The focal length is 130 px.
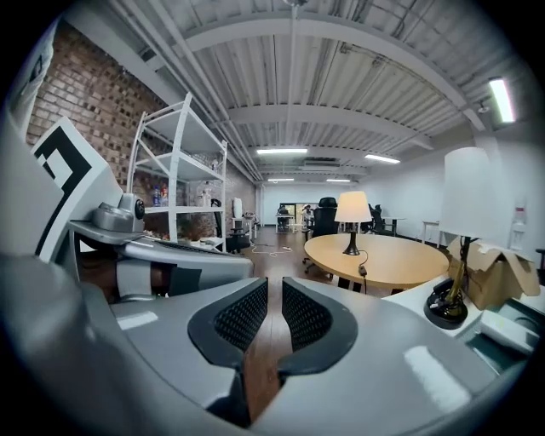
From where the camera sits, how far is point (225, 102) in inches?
73.47

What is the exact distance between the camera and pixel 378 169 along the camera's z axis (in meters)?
4.263

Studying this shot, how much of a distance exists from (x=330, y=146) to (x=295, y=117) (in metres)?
2.181

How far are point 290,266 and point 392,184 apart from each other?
4.703 meters

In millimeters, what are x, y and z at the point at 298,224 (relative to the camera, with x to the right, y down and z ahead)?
(1028, 464, 5416)

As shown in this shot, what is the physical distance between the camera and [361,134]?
273.4cm

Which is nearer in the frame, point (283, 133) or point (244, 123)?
point (244, 123)

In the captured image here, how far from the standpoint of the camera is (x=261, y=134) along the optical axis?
3.152 m

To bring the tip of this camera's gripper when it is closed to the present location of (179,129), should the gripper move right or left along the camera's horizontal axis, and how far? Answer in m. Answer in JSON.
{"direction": "left", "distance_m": 0.722}

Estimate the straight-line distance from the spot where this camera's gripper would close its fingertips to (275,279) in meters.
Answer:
1.889

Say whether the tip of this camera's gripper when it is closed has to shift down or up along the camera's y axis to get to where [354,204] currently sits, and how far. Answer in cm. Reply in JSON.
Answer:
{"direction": "up", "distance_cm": 10.0}

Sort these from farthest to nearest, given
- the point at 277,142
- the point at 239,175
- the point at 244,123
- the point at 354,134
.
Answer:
the point at 239,175
the point at 277,142
the point at 354,134
the point at 244,123

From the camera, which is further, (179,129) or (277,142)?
(277,142)

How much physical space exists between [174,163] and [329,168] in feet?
16.499

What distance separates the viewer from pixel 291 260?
2.488 meters

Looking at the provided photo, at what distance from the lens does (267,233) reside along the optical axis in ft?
16.610

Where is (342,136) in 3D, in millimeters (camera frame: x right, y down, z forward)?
(1899, -2141, 3011)

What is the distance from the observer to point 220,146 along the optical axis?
5.032ft

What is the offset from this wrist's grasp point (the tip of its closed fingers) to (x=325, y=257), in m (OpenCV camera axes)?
(0.290, 0.191, 0.554)

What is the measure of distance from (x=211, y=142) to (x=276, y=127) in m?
2.014

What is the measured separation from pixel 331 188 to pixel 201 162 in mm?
4854

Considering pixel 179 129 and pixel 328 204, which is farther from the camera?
pixel 328 204

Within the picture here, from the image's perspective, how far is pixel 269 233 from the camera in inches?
199.47

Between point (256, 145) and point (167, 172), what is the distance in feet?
11.482

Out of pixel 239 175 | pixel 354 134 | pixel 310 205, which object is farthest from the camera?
pixel 310 205

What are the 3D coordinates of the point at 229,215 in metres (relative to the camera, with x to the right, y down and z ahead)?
(-1.262, 0.065, 3.481)

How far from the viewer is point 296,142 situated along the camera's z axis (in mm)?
3591
